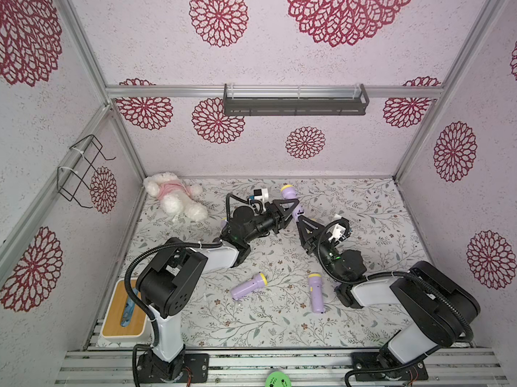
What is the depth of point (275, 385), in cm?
68.7
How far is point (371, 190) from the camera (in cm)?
119.6
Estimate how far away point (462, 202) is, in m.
0.898
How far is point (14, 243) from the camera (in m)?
0.585
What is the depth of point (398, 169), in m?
1.231
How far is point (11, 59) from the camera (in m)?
0.603
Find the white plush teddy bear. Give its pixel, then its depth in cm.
(176, 198), 93.2 cm
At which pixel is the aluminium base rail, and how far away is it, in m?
(99, 367), 0.772 m
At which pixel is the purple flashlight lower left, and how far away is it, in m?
(259, 280), 0.886 m
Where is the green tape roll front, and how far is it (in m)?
(277, 383), 0.692 m
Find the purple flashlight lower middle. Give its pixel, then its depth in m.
(315, 280), 0.889 m
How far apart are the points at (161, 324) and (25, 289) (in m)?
0.377
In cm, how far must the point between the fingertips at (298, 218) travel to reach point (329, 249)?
12.7
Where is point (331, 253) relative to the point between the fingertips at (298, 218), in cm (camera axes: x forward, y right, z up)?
-6.5, 8.1, -9.4
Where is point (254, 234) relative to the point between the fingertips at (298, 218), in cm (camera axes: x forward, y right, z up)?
-3.1, -12.9, -4.6
